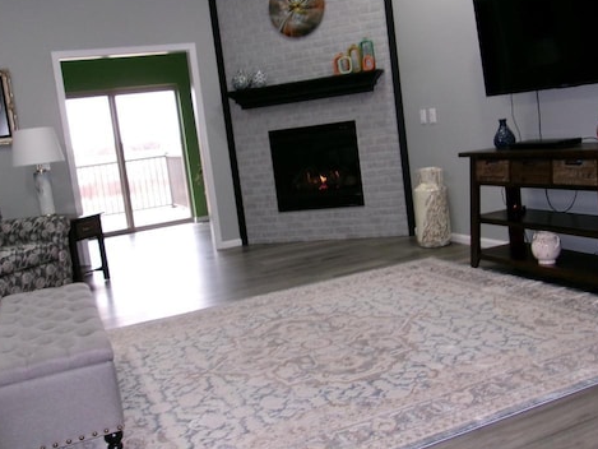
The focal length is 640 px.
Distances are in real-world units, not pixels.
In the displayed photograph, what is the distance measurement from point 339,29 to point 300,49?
0.46 meters

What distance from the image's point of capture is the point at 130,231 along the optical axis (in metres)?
9.04

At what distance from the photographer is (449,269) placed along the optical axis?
14.4 ft

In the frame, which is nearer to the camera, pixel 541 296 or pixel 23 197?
pixel 541 296

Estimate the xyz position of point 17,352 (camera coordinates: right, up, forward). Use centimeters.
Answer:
(-102, -46, 235)

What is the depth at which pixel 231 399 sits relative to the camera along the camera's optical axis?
272 cm

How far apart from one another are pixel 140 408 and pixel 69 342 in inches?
21.5

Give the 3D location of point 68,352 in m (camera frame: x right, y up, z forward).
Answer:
(-0.81, -0.45, 2.28)

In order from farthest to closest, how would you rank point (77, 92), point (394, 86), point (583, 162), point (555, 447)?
1. point (77, 92)
2. point (394, 86)
3. point (583, 162)
4. point (555, 447)

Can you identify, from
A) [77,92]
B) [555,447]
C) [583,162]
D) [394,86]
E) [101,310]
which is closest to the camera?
[555,447]

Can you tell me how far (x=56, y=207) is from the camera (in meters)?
6.17

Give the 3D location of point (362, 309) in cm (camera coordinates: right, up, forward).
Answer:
(37, -49, 375)

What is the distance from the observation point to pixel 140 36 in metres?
6.33

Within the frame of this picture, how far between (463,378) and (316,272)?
7.76 feet

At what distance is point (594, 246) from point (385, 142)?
227 cm

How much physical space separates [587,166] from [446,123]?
6.30 ft

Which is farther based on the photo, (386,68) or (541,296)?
(386,68)

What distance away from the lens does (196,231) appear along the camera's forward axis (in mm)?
8285

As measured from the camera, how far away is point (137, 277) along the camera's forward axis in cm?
569

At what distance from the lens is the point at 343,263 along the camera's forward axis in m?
5.11

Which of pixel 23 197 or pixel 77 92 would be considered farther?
pixel 77 92

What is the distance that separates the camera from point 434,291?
155 inches

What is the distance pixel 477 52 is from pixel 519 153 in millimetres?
1235
